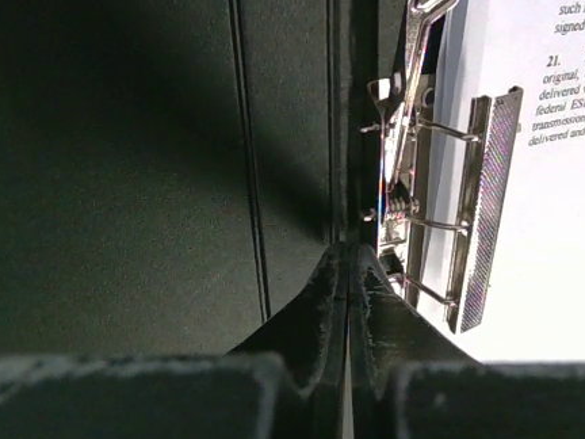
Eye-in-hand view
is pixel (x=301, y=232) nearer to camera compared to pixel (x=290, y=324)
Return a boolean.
False

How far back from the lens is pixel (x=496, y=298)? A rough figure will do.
About 18cm

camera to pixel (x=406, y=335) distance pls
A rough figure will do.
About 9cm

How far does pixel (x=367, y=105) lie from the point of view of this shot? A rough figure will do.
About 13cm

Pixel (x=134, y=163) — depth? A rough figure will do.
About 13cm

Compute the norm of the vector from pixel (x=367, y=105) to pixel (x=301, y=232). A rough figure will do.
About 4cm

